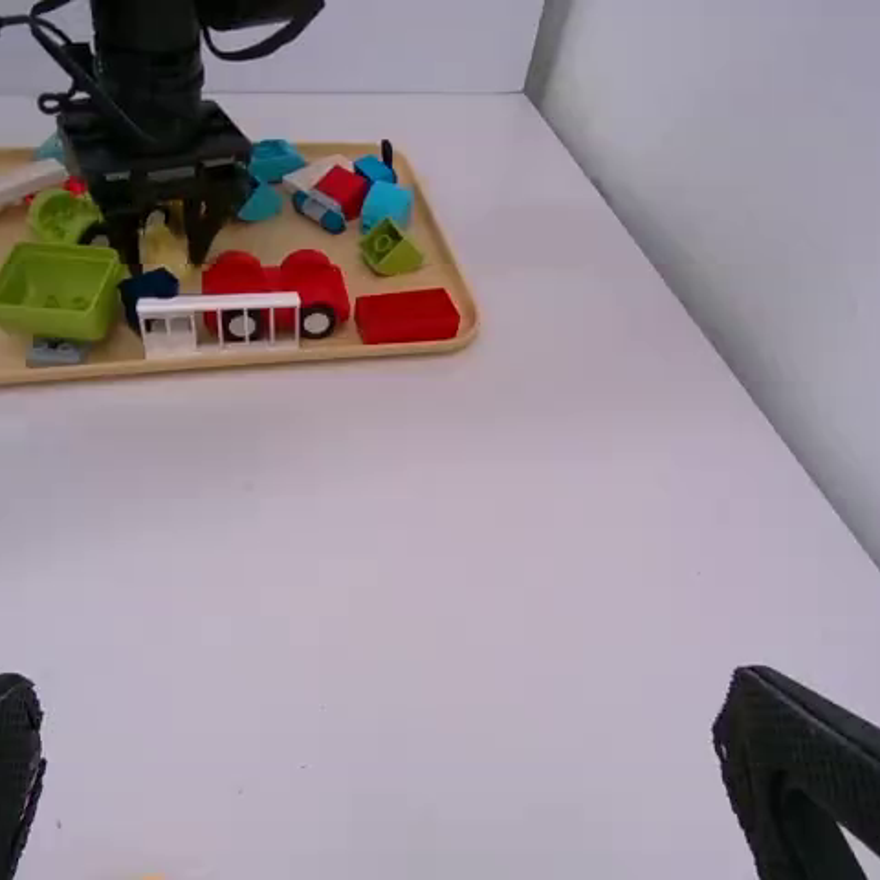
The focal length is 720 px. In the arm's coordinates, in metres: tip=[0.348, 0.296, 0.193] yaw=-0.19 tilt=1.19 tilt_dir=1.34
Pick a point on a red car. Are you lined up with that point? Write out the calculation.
Red car: pixel (314, 292)
Where the gripper would land, going straight down: below the picture
Gap right in the picture ≈ -0.024 m
Gap up in the picture ≈ 0.350 m
Picture right, in the arm's axes = (cos(yaw), sin(yaw)) = (cos(-0.19), sin(-0.19)) = (0.982, -0.189)
Picture up, in the arm's axes = (-sin(yaw), cos(yaw)) = (0.189, 0.982)
Move = gap right · picture right + gap up · picture up = -0.024 · (0.982, -0.189) + 0.350 · (0.189, 0.982) = (0.043, 0.348) m
New position = tip + move = (0.348, 0.296) + (0.043, 0.348) = (0.391, 0.644) m
Length of the move = √(0.043² + 0.348²) = 0.351 m
Lined up (within 0.02 m)? 0.351 ≥ 0.02, so no
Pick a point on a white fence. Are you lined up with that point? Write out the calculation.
White fence: pixel (222, 325)
Where the gripper would land, going straight down: below the picture
Gap right in the picture ≈ -0.078 m
Gap up in the picture ≈ 0.318 m
Picture right, in the arm's axes = (cos(yaw), sin(yaw)) = (cos(-0.19), sin(-0.19)) = (0.982, -0.189)
Picture up, in the arm's axes = (-sin(yaw), cos(yaw)) = (0.189, 0.982)
Move = gap right · picture right + gap up · picture up = -0.078 · (0.982, -0.189) + 0.318 · (0.189, 0.982) = (-0.016, 0.327) m
New position = tip + move = (0.348, 0.296) + (-0.016, 0.327) = (0.332, 0.623) m
Length of the move = √((-0.016)² + 0.327²) = 0.327 m
Lined up (within 0.02 m)? 0.327 ≥ 0.02, so no
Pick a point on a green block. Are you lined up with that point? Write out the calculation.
Green block: pixel (54, 286)
Where the gripper would land, going straight down: below the picture
Gap right in the picture ≈ -0.186 m
Gap up in the picture ≈ 0.338 m
Picture right, in the arm's axes = (cos(yaw), sin(yaw)) = (cos(-0.19), sin(-0.19)) = (0.982, -0.189)
Picture up, in the arm's axes = (-sin(yaw), cos(yaw)) = (0.189, 0.982)
Move = gap right · picture right + gap up · picture up = -0.186 · (0.982, -0.189) + 0.338 · (0.189, 0.982) = (-0.119, 0.367) m
New position = tip + move = (0.348, 0.296) + (-0.119, 0.367) = (0.229, 0.663) m
Length of the move = √((-0.119)² + 0.367²) = 0.386 m
Lined up (within 0.02 m)? 0.386 ≥ 0.02, so no
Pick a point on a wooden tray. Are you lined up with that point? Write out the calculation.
Wooden tray: pixel (13, 384)
Where the gripper would land, going straight down: below the picture
Gap right in the picture ≈ -0.199 m
Gap up in the picture ≈ 0.279 m
Picture right, in the arm's axes = (cos(yaw), sin(yaw)) = (cos(-0.19), sin(-0.19)) = (0.982, -0.189)
Picture up, in the arm's axes = (-sin(yaw), cos(yaw)) = (0.189, 0.982)
Move = gap right · picture right + gap up · picture up = -0.199 · (0.982, -0.189) + 0.279 · (0.189, 0.982) = (-0.143, 0.312) m
New position = tip + move = (0.348, 0.296) + (-0.143, 0.312) = (0.205, 0.608) m
Length of the move = √((-0.143)² + 0.312²) = 0.343 m
Lined up (within 0.02 m)? 0.343 ≥ 0.02, so no
